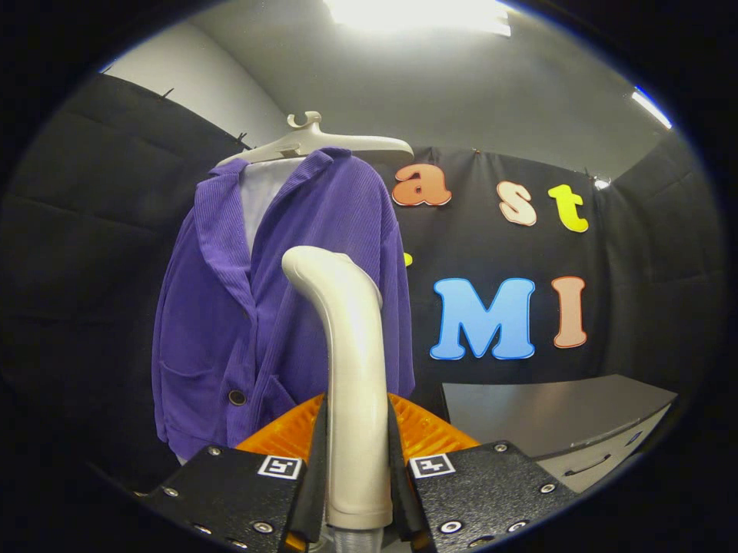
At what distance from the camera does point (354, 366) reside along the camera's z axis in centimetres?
11.8

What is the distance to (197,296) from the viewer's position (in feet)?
0.940

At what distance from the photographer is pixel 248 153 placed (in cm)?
39.2

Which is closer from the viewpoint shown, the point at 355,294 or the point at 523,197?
the point at 355,294

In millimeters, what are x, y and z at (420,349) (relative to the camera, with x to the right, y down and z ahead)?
(168, 267, 763)

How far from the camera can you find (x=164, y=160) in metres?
0.636

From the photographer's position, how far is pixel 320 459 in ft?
0.219

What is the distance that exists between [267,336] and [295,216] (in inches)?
6.44

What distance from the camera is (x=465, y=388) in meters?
0.441

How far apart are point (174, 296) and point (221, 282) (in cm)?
13.2

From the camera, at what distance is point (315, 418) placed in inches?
3.94

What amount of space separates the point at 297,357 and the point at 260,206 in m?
0.243

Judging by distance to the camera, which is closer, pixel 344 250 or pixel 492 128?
pixel 344 250

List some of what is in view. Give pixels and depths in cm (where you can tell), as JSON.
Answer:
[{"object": "white garment", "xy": [261, 200], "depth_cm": 33.1}, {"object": "purple cardigan", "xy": [224, 307], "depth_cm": 26.8}, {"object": "pale plastic hanger", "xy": [317, 142]}, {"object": "grey cabinet", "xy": [563, 415]}, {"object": "garment steamer", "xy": [347, 369], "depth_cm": 11.8}, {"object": "dark button", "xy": [237, 397], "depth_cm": 22.3}]

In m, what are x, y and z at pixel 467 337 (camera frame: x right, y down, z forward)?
(0.319, 0.221, 0.743)

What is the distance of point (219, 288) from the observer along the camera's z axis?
10.83 inches

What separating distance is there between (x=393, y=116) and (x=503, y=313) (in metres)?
2.471
